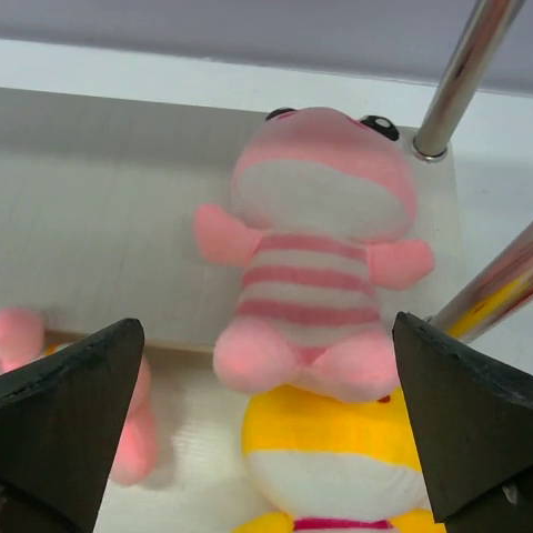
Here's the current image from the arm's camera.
> The gripped pink toy seen at [322, 191] is on the left or the right of the end effector?
(a) right
(b) left
(a)
> What's the sideways correction so the jaws line up with the yellow toy seen at [335, 463]?
(a) left 3.4cm
(b) right 3.4cm
(b)
> left/right distance from the fingertips to the metal leg seen at [493, 16]
(a) left 12.3cm
(b) right 12.3cm
(b)
> What is the remaining forward travel for the fingers to reach the gripped pink toy seen at [322, 191]?
(a) 9.8cm
(b) 4.7cm
(a)
> how far ahead along the gripper direction is the metal leg seen at [493, 16]
(a) 9.6cm
(b) 5.2cm
(c) 18.1cm
(d) 33.8cm
(c)
